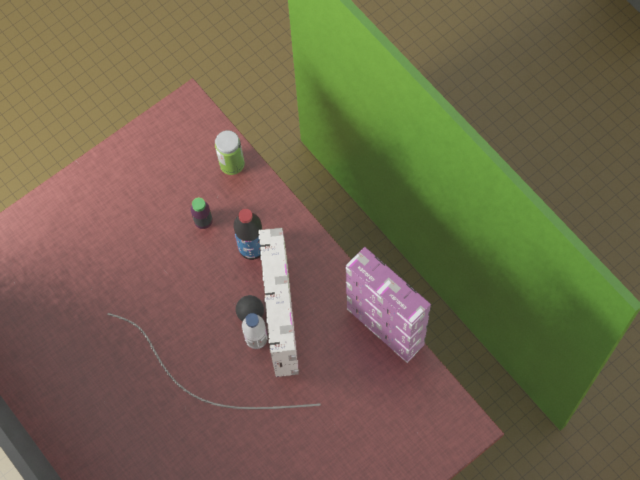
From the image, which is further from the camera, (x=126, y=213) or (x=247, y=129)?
(x=247, y=129)

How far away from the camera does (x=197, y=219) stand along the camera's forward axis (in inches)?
119.70

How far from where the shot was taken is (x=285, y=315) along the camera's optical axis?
2.800 meters

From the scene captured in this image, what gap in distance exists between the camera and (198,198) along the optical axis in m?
3.011

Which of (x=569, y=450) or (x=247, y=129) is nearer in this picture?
(x=569, y=450)

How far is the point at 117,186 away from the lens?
3.142 meters

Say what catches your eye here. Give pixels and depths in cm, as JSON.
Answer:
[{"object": "box", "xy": [386, 304], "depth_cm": 272.5}]

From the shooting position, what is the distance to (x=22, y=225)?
311.0 centimetres

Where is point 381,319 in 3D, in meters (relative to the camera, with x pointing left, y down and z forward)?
(-0.137, 0.177, 2.844)

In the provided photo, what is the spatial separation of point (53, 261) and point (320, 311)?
65.6cm

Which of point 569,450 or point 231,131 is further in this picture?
point 569,450

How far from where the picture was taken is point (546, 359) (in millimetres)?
3378

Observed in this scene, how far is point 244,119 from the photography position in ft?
13.400

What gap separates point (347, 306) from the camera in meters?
2.986

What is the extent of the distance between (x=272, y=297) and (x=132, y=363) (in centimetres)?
40.0

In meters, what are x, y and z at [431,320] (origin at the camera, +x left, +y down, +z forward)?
(-0.333, 0.241, 3.816)

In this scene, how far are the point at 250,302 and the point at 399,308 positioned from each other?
415mm

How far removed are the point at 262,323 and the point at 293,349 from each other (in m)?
0.147
